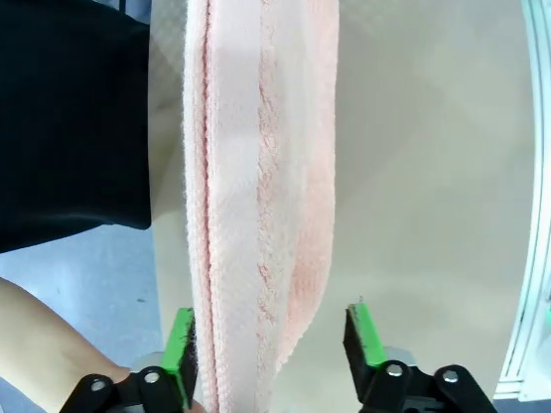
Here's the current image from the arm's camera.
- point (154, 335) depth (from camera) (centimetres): 167.3
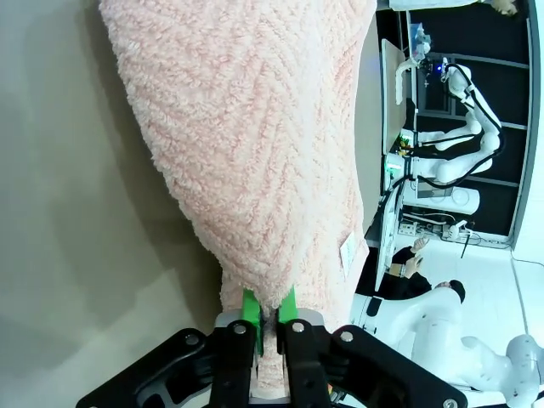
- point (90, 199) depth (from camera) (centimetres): 11.1
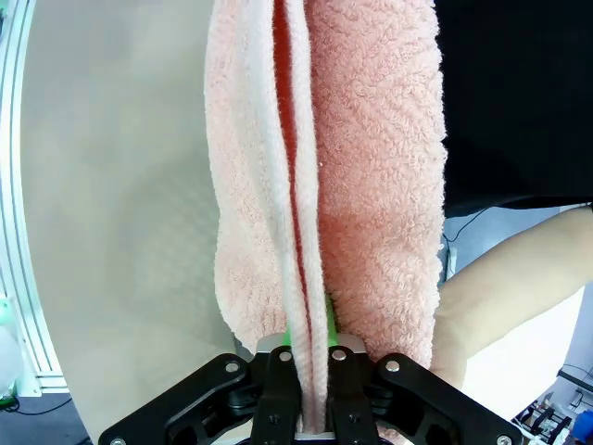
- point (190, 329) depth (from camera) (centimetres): 51.0
